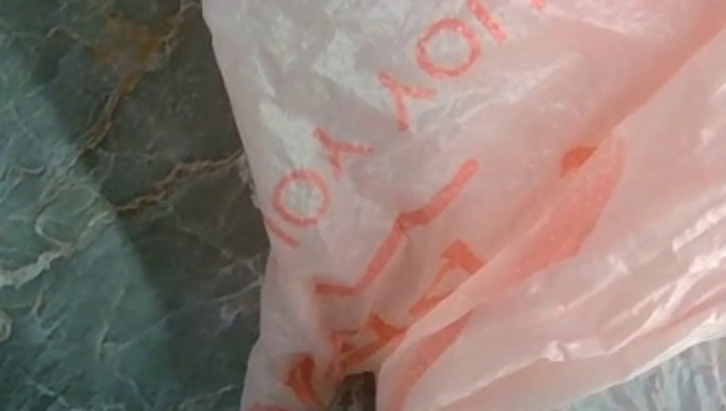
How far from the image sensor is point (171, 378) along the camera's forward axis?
0.149 metres

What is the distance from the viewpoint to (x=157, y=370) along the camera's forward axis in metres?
0.148

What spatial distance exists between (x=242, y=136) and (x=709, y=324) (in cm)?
8.3

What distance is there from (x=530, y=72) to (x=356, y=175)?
0.035m

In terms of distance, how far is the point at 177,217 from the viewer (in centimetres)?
15.1

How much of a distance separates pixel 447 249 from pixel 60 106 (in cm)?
6.8

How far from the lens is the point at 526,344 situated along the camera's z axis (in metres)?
0.125

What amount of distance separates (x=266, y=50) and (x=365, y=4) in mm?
17

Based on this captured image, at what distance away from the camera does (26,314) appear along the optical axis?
14.1 cm

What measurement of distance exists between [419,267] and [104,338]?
55 mm

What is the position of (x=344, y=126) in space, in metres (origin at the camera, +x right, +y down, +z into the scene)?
(-0.003, -0.012, 0.139)

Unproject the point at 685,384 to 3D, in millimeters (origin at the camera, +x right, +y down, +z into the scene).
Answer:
(67, 37, 174)

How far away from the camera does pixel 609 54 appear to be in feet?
0.492

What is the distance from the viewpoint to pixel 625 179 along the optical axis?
0.451 feet

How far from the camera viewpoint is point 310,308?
0.452 ft

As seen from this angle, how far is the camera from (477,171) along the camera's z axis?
0.466 feet

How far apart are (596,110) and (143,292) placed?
8.4 centimetres

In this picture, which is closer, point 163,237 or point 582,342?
point 582,342

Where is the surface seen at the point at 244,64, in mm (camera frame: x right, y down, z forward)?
(-18, -22, 139)
